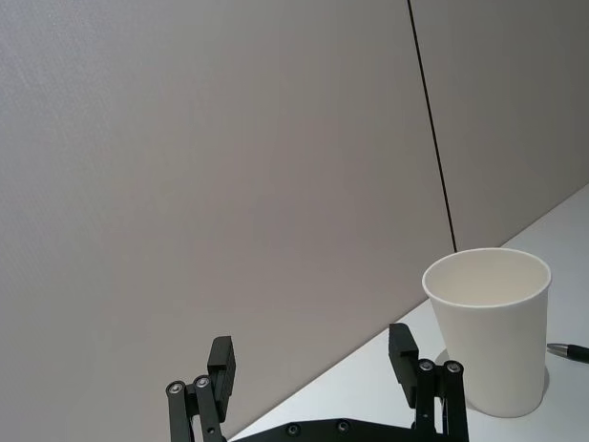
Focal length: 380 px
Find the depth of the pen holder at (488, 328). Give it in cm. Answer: 25.8 centimetres or so.
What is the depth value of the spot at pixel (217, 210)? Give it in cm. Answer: 32.5 centimetres from the camera.
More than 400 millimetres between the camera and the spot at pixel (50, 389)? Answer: Nope.
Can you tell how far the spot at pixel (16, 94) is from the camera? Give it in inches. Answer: Roughly 9.8 inches.
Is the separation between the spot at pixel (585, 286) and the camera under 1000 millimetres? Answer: Yep.
